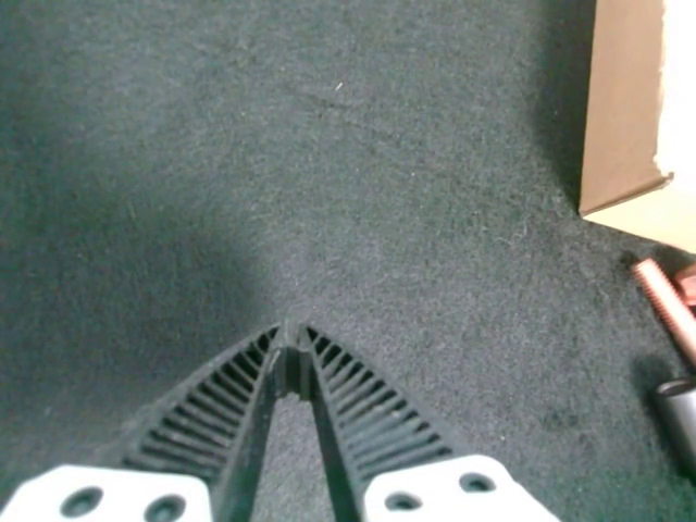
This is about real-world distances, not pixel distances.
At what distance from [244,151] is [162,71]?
0.119 ft

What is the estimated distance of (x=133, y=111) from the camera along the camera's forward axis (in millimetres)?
151

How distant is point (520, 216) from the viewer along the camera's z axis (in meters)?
0.168

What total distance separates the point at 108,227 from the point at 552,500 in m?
0.155

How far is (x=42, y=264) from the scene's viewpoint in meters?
0.137

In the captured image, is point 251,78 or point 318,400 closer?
point 318,400

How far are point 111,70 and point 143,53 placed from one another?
11mm

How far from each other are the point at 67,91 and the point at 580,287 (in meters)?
0.175

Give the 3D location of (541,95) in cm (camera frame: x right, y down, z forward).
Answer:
(7.6, -5.9, 18.5)

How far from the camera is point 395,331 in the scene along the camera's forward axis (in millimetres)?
151

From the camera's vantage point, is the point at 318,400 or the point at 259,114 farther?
the point at 259,114

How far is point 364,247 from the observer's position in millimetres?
154

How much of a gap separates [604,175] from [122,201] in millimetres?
153

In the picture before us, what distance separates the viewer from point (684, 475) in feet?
0.525

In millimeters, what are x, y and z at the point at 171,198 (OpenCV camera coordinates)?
(-48, -16, 146)

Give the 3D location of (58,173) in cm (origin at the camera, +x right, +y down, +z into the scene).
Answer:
(-8.0, -2.3, 14.3)

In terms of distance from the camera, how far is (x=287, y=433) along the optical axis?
14.0 cm

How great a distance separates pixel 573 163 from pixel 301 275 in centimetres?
10.9

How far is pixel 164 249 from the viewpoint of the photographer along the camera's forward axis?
14.2 cm

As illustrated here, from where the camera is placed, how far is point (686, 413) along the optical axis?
0.502ft
